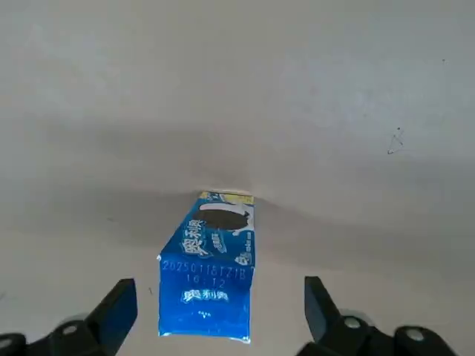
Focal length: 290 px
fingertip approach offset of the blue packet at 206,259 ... 24 mm.
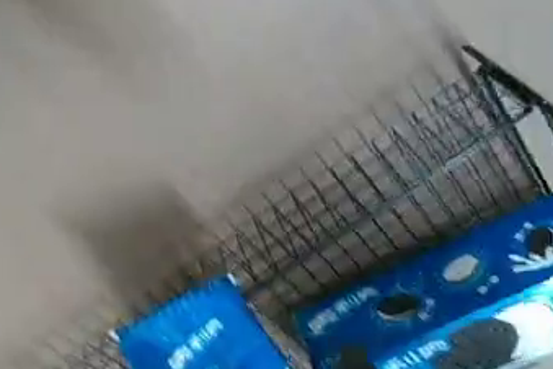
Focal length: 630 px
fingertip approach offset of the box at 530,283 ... 175 mm.
